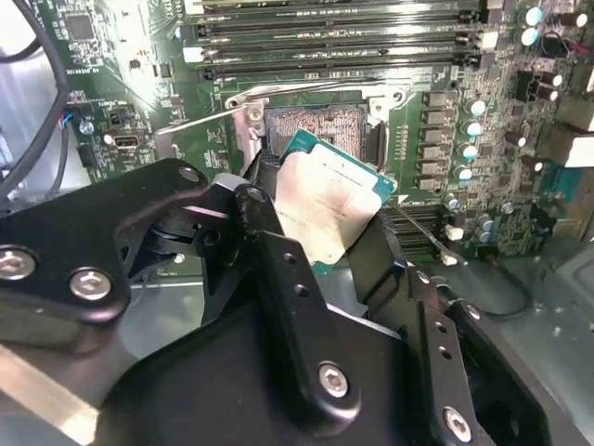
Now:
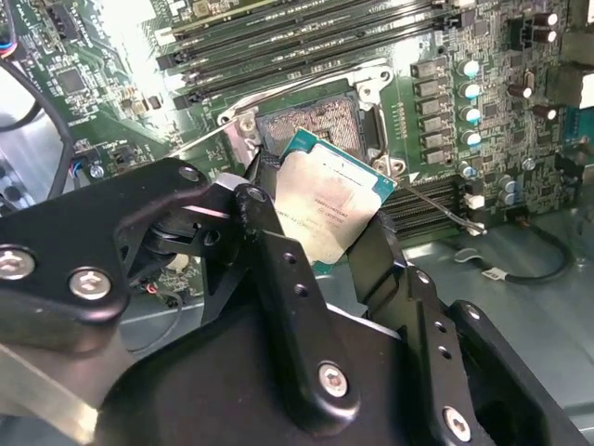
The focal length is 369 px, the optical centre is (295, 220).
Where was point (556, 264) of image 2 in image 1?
[517, 305]
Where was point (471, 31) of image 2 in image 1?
[484, 73]
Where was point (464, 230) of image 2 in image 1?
[438, 259]
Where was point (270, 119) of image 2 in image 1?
[279, 113]
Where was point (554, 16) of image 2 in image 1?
[559, 77]
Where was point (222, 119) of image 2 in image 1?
[230, 103]
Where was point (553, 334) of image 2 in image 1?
hidden
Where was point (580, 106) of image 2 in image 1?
[566, 164]
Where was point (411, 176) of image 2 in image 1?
[400, 197]
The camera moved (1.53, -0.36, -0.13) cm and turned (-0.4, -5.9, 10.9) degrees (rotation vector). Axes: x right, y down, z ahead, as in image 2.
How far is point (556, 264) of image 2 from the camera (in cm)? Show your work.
Same point in image 1: (517, 305)
Lens distortion: small
Corrected for the turn = (517, 305) rotated by (0.4, 5.9, -10.9) degrees = (585, 258)
Disparity in x = 585 - 556 = 29 px
Pixels from centre = 585 - 295 = 290 px
Depth = (focal length · move right - pixels from centre · move ahead) / disparity = (369 · 1.53 - 290 · (-0.13)) / 29 = (564.57 - (-37.7)) / 29 = 602.27 / 29 = 20.8 cm
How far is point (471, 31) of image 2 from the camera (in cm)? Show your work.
Same point in image 1: (484, 73)
Lens distortion: small
Corrected for the turn = (484, 73) rotated by (0.4, 5.9, -10.9) degrees = (501, 23)
Disparity in x = 501 - 471 = 30 px
Pixels from centre = 501 - 295 = 206 px
Depth = (focal length · move right - pixels from centre · move ahead) / disparity = (369 · 1.53 - 206 · (-0.13)) / 30 = (564.57 - (-26.78)) / 30 = 591.35 / 30 = 19.7 cm
